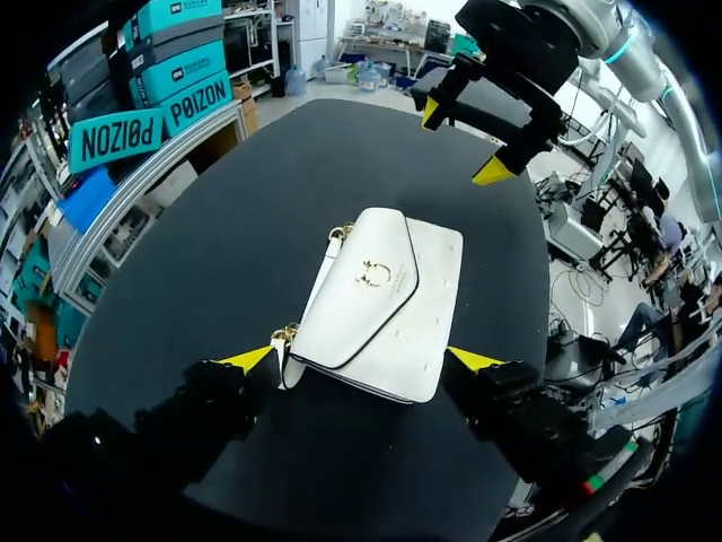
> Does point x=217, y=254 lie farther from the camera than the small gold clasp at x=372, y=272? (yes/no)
yes
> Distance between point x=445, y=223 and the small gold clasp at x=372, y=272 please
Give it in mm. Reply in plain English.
The direct distance between point x=445, y=223 and the small gold clasp at x=372, y=272 works out to 190 millimetres.
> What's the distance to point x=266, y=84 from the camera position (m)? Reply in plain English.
Seen from the camera, point x=266, y=84 lies at a depth of 2.579 metres.
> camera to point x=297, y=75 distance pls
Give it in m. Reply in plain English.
The z-distance from the camera to point x=297, y=75 is 2.408 metres.
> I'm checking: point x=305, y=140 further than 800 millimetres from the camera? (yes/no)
no
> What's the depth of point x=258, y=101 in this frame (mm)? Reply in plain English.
The depth of point x=258, y=101 is 2608 millimetres.
